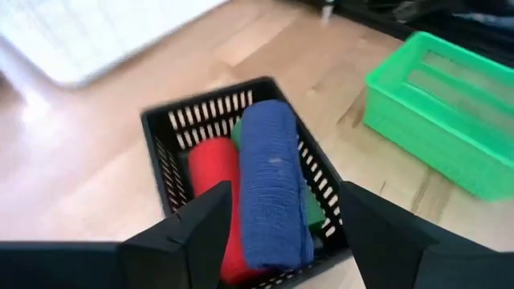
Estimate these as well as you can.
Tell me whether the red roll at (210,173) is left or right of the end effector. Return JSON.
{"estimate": "left"}
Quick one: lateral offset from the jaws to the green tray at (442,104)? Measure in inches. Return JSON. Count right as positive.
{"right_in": 7.5}
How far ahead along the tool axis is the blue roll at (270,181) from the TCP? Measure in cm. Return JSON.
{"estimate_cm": 4.7}
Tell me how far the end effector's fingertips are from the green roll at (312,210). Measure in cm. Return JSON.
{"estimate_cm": 8.4}
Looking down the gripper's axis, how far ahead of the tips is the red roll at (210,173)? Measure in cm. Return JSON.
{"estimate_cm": 7.7}
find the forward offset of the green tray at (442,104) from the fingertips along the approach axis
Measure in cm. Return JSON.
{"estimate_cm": 18.6}
